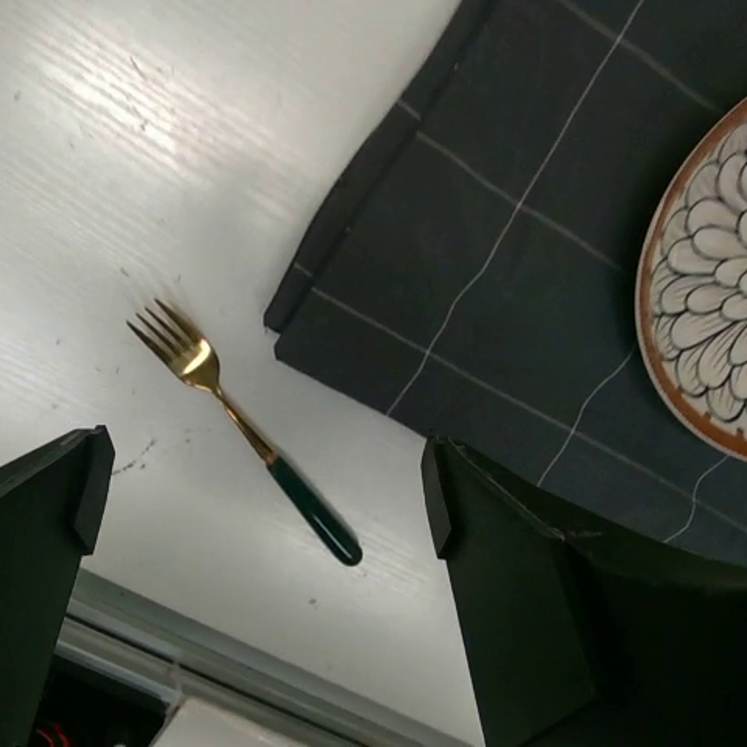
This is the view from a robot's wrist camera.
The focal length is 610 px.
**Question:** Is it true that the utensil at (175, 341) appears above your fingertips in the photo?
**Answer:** Yes.

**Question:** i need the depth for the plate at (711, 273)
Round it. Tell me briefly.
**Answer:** I'd say 0.32 meters.

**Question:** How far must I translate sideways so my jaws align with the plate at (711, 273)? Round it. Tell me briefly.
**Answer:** Maybe 0.23 meters to the right.

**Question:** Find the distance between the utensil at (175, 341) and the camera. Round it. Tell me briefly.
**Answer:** I'd estimate 0.31 meters.

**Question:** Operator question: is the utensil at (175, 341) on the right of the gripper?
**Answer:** no

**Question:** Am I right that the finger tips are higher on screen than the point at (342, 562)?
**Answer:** Yes.

